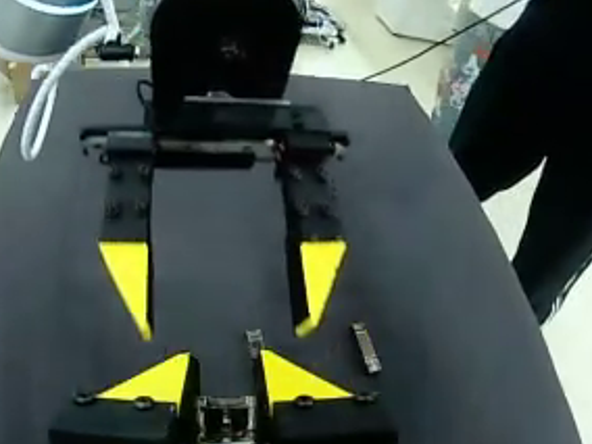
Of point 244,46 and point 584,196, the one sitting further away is point 584,196.
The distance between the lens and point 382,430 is 8.3cm.
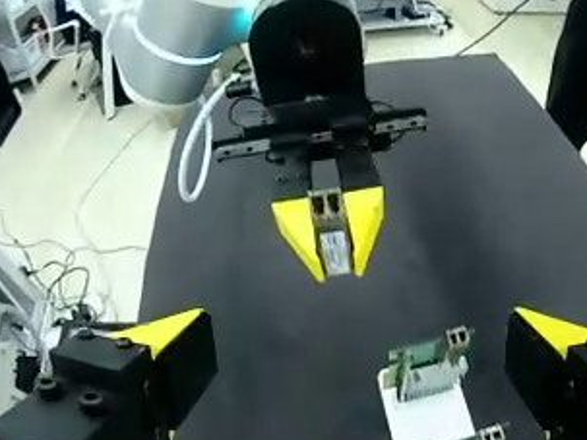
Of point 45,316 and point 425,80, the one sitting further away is point 45,316.
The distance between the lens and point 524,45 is 226.0cm.
